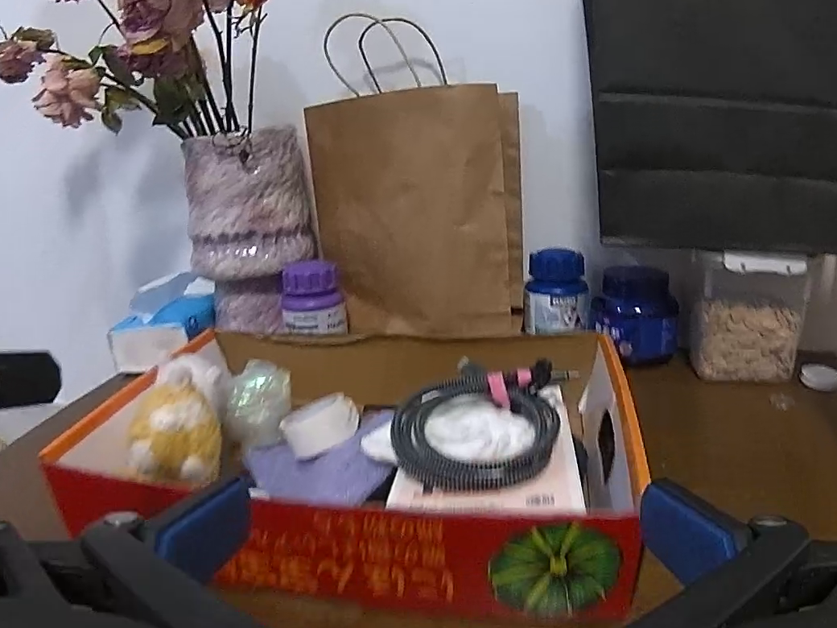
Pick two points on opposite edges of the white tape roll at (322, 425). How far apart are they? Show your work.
Real size: about 5.4 cm
Opposite edges: (286, 442), (358, 408)
Apparent size = sqrt((358 - 286)^2 + (442 - 408)^2) = 80 px
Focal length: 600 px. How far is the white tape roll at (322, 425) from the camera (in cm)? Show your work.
Depth = focal length * real size / apparent size = 600 * 5.4 / 80 = 40.5 cm
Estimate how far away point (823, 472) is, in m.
0.351
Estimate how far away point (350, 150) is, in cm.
55.6
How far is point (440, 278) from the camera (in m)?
0.553
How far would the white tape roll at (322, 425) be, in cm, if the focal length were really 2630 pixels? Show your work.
Depth = focal length * real size / apparent size = 2630 * 5.4 / 80 = 177.5 cm
